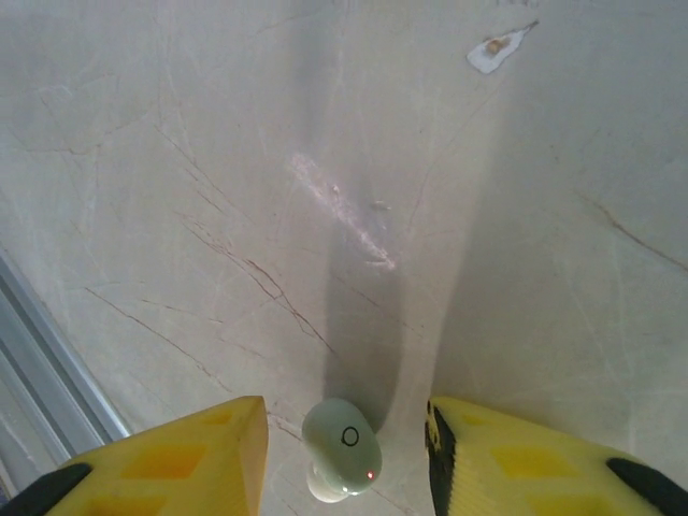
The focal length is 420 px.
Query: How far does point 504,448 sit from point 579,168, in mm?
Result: 49 mm
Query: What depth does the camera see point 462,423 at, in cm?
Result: 7.6 cm
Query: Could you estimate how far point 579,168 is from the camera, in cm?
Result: 7.1 cm
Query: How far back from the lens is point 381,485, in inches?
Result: 4.1 in
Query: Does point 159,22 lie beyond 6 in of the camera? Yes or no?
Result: no
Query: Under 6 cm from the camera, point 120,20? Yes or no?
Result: no
